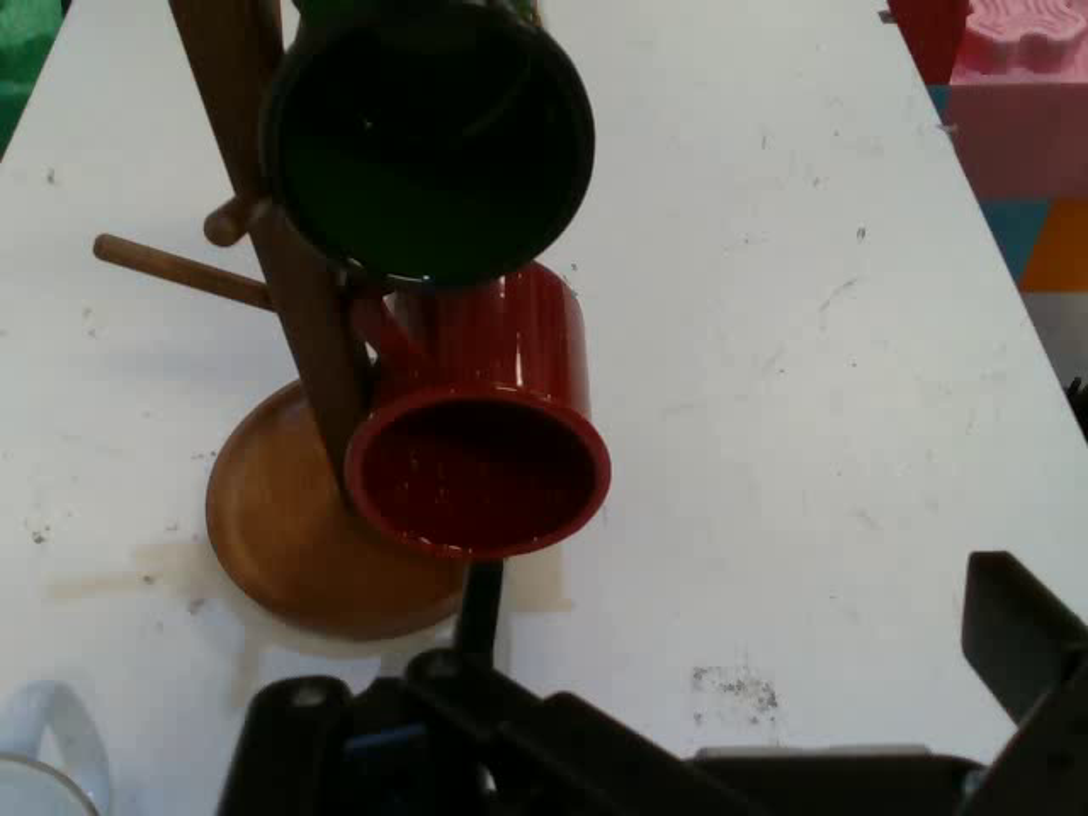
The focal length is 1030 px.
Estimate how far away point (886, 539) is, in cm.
45.8
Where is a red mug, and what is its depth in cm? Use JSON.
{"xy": [478, 458], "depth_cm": 44.8}
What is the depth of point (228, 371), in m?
0.544
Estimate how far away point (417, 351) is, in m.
0.368
